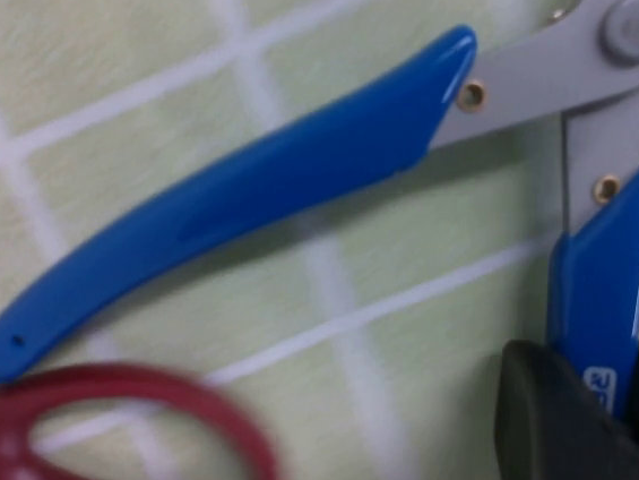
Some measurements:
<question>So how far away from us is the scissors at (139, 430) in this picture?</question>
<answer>Around 134 mm</answer>
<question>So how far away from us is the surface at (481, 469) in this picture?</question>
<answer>Around 139 mm</answer>
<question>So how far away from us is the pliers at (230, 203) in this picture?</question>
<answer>Around 111 mm</answer>
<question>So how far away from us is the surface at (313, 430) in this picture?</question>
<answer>Around 136 mm</answer>
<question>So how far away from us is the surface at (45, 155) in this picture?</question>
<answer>Around 121 mm</answer>
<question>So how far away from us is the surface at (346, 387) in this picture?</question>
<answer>Around 134 mm</answer>
